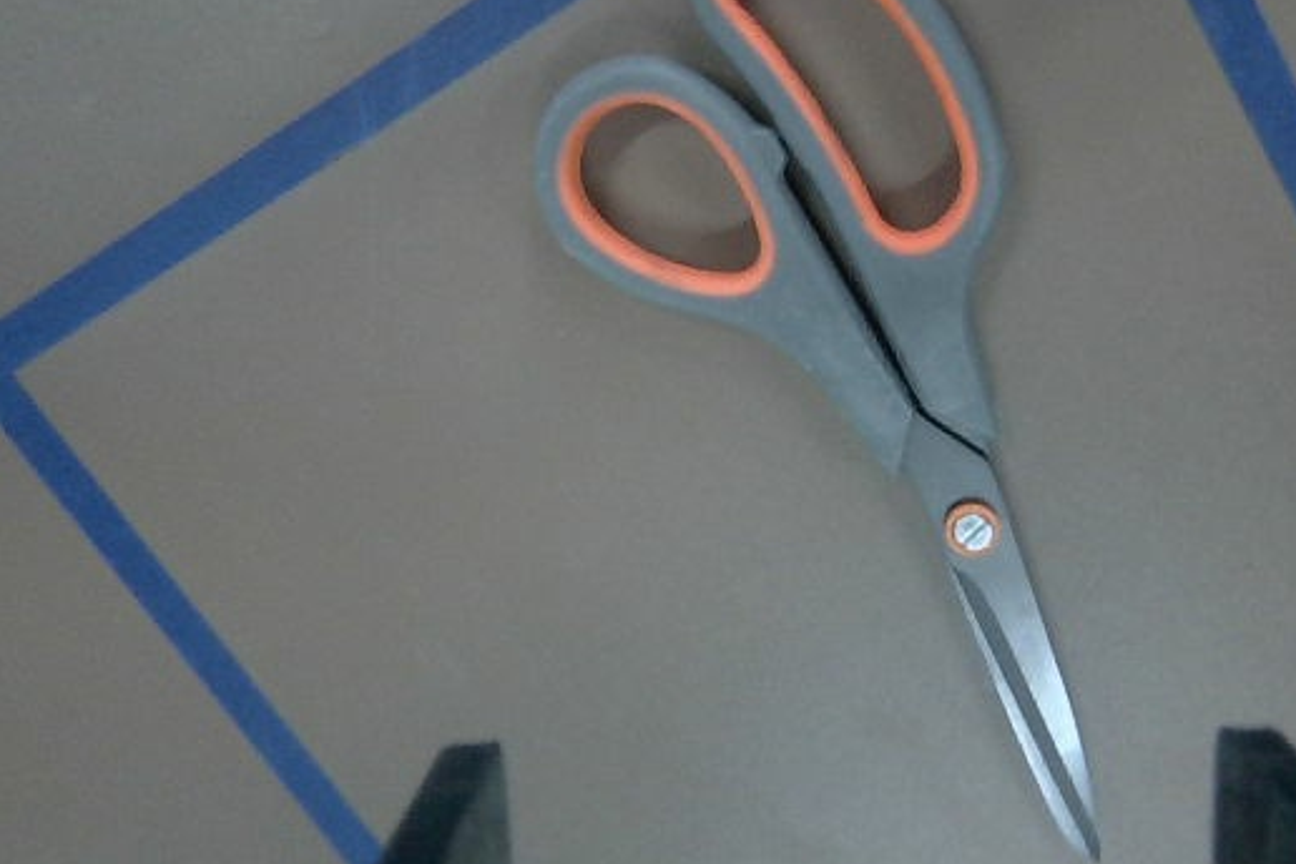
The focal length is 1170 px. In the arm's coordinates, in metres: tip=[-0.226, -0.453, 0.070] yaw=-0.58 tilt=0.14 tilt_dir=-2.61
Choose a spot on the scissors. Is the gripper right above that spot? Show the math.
Scissors: pixel (887, 340)
Where the gripper would land: (851, 550)
Gap right in the image ≈ 0.007 m
Gap up in the image ≈ 0.044 m
Image right, in the arm's axes = (cos(yaw), sin(yaw)) = (cos(-0.58), sin(-0.58)) = (0.836, -0.548)
Image up, in the arm's axes = (-sin(yaw), cos(yaw)) = (0.548, 0.836)
Move = gap right × image right + gap up × image up = 0.007 × (0.836, -0.548) + 0.044 × (0.548, 0.836) = (0.030, 0.033) m
Goal = tip + move = (-0.226, -0.453) + (0.030, 0.033) = (-0.196, -0.420) m
Distance to move = √(0.030² + 0.033²) = 0.045 m
Lined up (within 0.02 m)? 0.045 ≥ 0.02, so no
